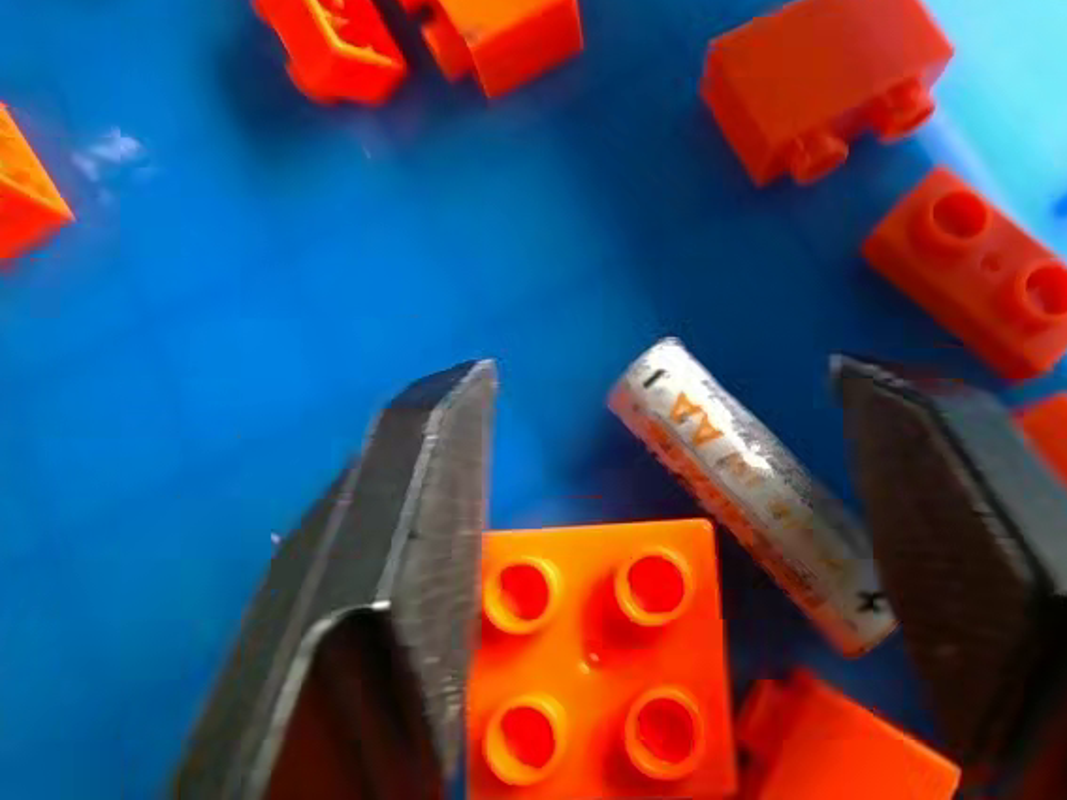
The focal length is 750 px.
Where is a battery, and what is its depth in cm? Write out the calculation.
Pixel: (751, 486)
Endpoints: (635, 360), (892, 632)
Apparent span = √((892 − 635)² + (632 − 360)²) = 374 px
True span ≈ 4.9 cm
Distance = focal length × true span ÷ apparent span = 750 × 4.9 ÷ 374 = 9.8 cm
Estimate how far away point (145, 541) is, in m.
0.12
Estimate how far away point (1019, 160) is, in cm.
12.7
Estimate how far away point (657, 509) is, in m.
0.12
